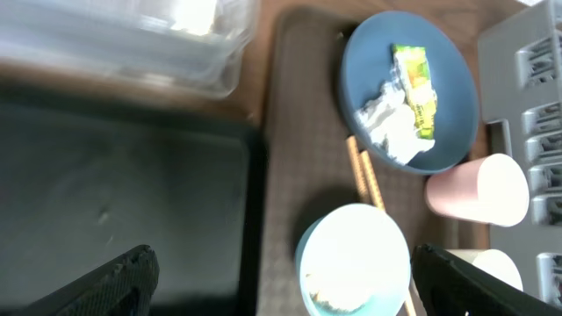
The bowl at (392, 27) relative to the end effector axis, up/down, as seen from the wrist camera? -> 6 cm up
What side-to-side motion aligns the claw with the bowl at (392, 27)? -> 14 cm to the right
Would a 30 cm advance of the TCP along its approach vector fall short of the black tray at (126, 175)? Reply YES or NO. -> NO
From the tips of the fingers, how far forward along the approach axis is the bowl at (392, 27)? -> 33 cm
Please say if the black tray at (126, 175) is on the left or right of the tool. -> left
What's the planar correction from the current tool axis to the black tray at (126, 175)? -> 14 cm to the left / 6 cm down
